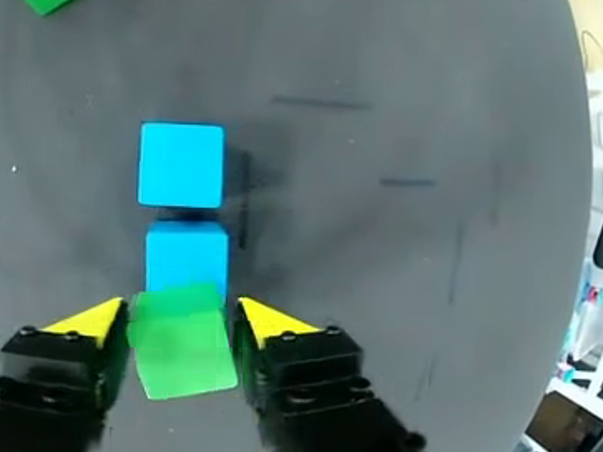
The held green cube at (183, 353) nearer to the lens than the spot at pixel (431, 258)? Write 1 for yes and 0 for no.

1

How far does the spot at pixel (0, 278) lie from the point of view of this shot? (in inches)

Around 4.9 in.

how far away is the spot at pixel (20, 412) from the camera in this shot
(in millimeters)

It's about 44 mm away.

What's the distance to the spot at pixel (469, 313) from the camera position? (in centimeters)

I'd estimate 21.3 cm.

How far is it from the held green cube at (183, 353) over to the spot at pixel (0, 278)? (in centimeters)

Roughly 11.4 cm in a straight line.

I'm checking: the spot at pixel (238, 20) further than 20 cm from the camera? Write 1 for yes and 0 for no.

0

